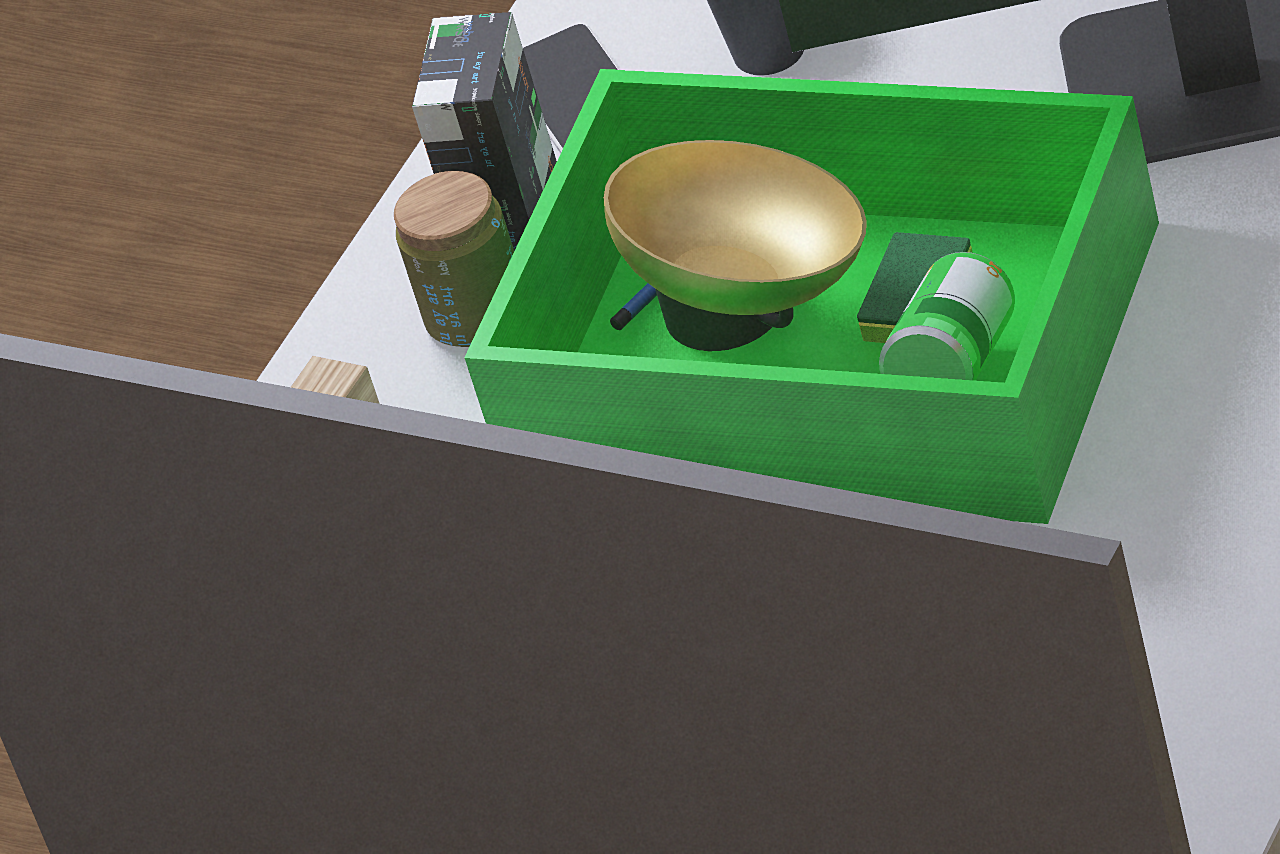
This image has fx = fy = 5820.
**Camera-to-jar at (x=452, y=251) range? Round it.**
About 4.1 m from the camera.

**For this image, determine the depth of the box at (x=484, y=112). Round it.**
Maybe 4.1 m.

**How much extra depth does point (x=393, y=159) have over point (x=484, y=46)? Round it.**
Roughly 1.4 m farther from the camera.

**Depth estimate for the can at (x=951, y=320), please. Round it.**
I'd estimate 3.9 m.

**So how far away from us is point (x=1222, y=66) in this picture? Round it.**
4.2 m.

